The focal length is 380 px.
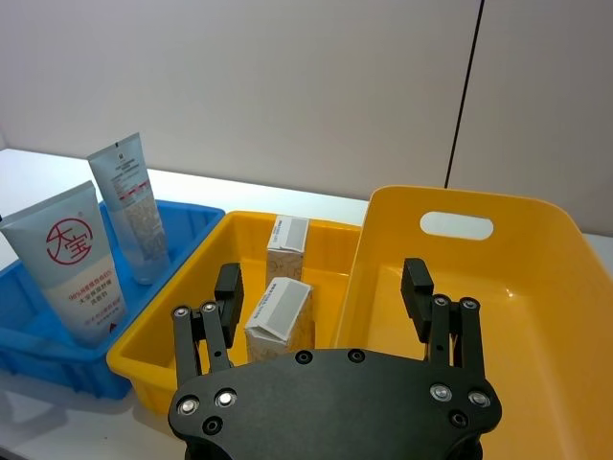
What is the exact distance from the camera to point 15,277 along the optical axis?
0.393 metres

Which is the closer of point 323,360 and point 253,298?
point 323,360

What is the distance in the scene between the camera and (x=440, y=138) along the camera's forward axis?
1.834 feet

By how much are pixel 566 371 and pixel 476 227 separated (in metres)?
0.279

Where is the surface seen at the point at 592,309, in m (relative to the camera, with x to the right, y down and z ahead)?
(0.239, 0.068, 0.314)

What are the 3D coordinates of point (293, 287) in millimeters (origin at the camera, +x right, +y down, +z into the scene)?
(-12, 48, 304)

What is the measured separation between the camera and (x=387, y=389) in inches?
4.29

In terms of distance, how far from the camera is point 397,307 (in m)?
0.434

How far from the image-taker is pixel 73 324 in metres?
0.317

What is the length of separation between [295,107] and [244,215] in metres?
0.224

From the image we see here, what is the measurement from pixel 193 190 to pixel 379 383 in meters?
0.628

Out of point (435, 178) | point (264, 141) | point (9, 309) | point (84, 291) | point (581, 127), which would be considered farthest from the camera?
point (264, 141)

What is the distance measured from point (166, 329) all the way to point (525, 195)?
0.535 meters

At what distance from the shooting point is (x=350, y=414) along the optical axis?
103 mm

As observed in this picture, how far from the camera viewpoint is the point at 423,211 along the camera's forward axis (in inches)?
17.36

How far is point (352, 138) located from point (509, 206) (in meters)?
0.267

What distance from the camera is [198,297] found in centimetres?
41.3

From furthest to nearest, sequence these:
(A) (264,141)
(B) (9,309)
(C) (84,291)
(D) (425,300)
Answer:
(A) (264,141) → (B) (9,309) → (C) (84,291) → (D) (425,300)

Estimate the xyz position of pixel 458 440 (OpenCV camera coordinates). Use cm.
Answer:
(3.8, 5.4, 9.5)

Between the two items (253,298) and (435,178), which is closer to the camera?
(253,298)

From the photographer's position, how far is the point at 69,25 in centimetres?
63.9

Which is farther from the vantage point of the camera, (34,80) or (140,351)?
(34,80)

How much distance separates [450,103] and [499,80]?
0.065 metres
